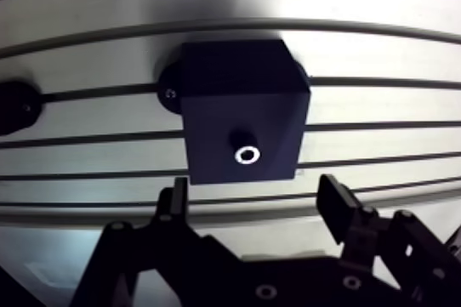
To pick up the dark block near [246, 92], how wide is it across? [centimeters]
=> 7.3 cm
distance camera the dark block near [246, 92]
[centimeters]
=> 17.9 cm
